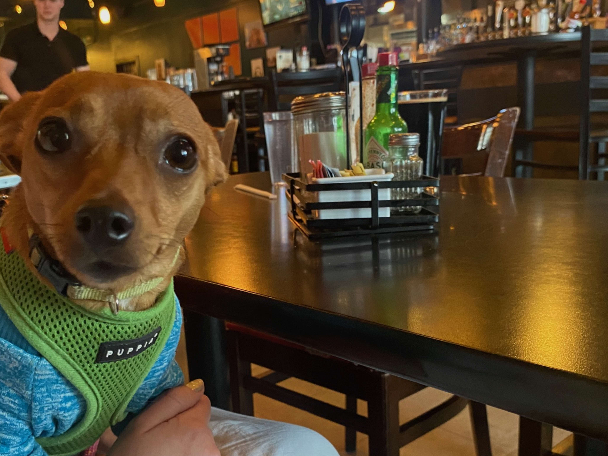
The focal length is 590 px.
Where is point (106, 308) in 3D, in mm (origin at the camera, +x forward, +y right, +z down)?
(656, -220, 89)

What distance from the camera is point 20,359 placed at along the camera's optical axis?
0.60 metres

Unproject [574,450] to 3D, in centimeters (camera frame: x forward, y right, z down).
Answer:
(71, 32, 26)

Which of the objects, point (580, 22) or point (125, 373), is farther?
point (580, 22)

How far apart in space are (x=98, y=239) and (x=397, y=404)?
0.84m

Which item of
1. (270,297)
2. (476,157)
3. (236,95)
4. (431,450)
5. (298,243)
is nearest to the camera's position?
(270,297)

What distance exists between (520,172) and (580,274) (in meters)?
2.96

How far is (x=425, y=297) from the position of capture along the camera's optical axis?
2.13 ft

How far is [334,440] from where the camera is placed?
5.98 feet

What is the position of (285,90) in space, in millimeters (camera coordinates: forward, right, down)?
(4217, -132, -978)

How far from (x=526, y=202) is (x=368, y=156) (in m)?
0.34

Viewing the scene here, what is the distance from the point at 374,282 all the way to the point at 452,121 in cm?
371

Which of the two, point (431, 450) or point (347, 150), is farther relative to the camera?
point (431, 450)

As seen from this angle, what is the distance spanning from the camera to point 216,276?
77 cm

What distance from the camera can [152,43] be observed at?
32.4 feet

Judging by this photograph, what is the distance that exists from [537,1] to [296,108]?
4.68m

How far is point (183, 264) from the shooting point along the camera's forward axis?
834 millimetres

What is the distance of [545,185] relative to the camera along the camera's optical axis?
1415mm

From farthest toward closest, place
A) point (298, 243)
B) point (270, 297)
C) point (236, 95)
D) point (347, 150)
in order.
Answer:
point (236, 95) > point (347, 150) > point (298, 243) > point (270, 297)

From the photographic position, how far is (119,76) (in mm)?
717

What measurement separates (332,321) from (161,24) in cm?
993

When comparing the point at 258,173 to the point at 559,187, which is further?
the point at 258,173

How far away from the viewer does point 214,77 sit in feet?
25.4
